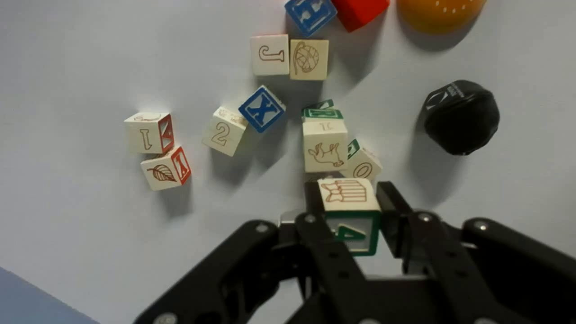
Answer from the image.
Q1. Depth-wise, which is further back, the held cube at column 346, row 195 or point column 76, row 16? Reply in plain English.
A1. Between the held cube at column 346, row 195 and point column 76, row 16, the greater distance from the camera belongs to point column 76, row 16.

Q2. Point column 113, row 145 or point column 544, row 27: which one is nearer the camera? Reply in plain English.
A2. In the depth comparison of point column 113, row 145 and point column 544, row 27, the closer one is point column 544, row 27.

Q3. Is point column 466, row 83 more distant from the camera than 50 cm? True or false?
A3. false

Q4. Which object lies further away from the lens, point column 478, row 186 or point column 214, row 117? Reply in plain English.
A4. Of point column 478, row 186 and point column 214, row 117, the more distant from the viewpoint is point column 478, row 186.

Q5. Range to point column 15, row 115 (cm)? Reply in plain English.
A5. The depth at point column 15, row 115 is 32.0 cm.

